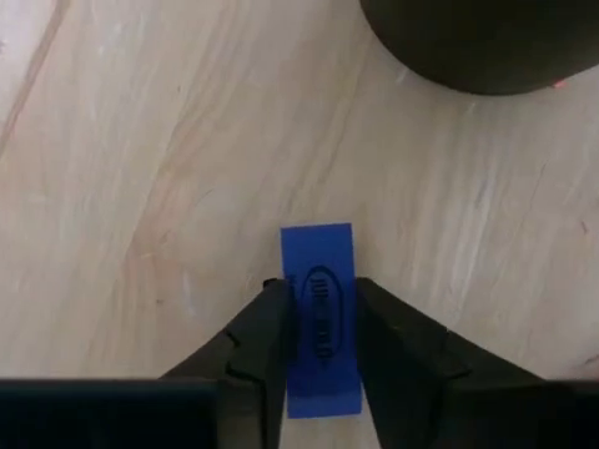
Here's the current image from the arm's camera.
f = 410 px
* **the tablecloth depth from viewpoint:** Not in the image.
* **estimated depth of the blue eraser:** 9.4 cm.
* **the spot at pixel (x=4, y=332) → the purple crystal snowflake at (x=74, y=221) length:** No purple crystal snowflake visible.
